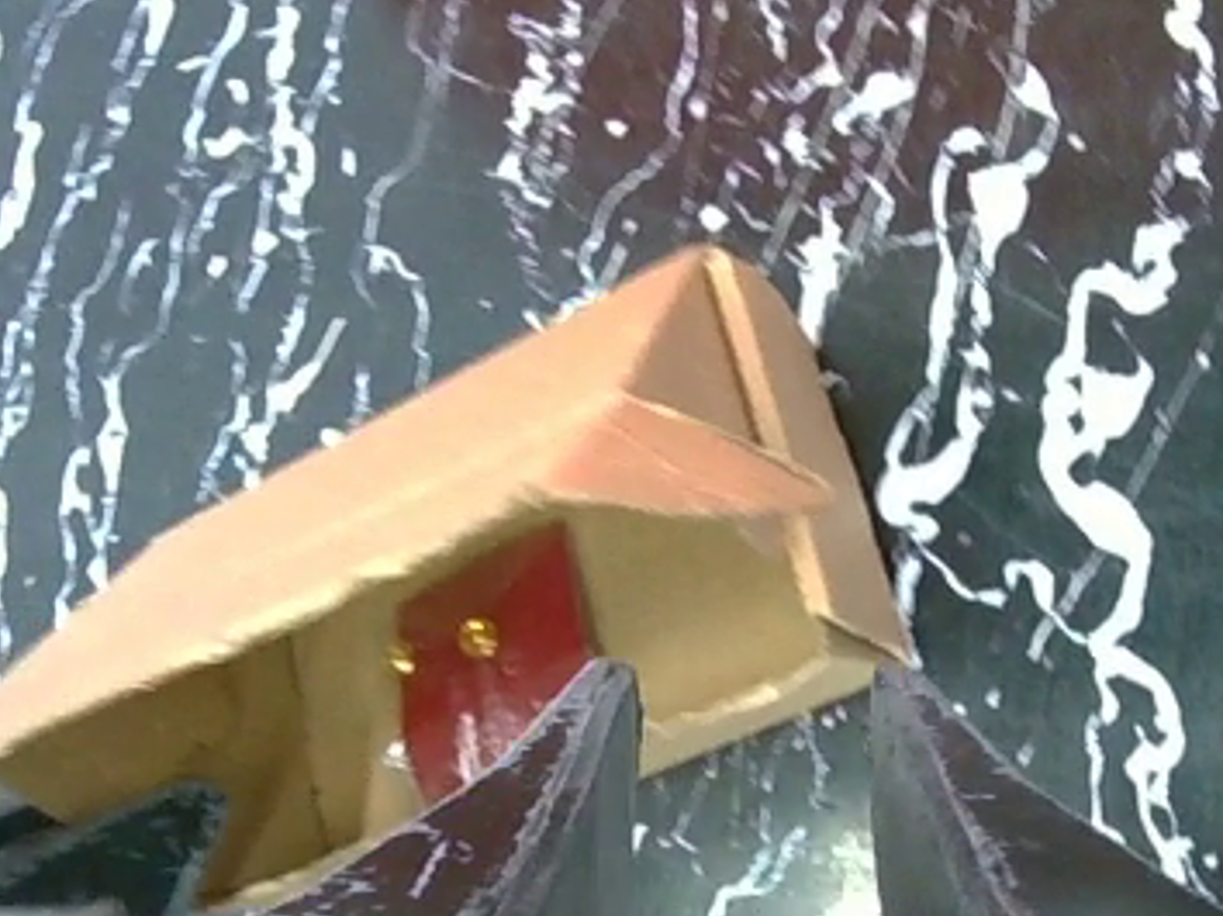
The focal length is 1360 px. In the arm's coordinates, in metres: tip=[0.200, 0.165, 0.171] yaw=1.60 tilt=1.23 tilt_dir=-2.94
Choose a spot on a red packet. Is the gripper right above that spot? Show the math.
Red packet: at (488, 661)
Spot straight below the gripper: (1107, 834)
Gap right in the image ≈ -0.136 m
Gap up in the image ≈ 0.044 m
Image right, in the arm's axes = (cos(yaw), sin(yaw)) = (cos(1.60), sin(1.60)) = (-0.029, 1.000)
Image up, in the arm's axes = (-sin(yaw), cos(yaw)) = (-1.000, -0.029)
Move = gap right * image right + gap up * image up = -0.136 * (-0.029, 1.000) + 0.044 * (-1.000, -0.029) = (-0.040, -0.137) m
Target = tip + move = (0.200, 0.165) + (-0.040, -0.137) = (0.160, 0.028) m
Length of the move = sqrt((-0.040)^2 + (-0.137)^2) = 0.143 m
Lined up (within 0.02 m)? 0.143 >= 0.02, so no
